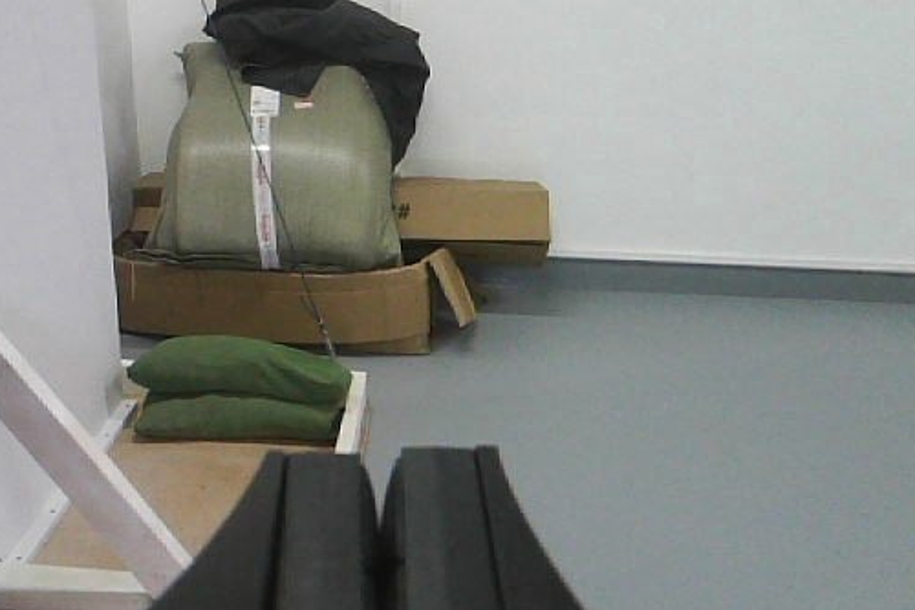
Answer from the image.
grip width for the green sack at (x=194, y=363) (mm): 117
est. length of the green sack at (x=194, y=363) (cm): 45
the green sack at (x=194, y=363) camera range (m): 1.92
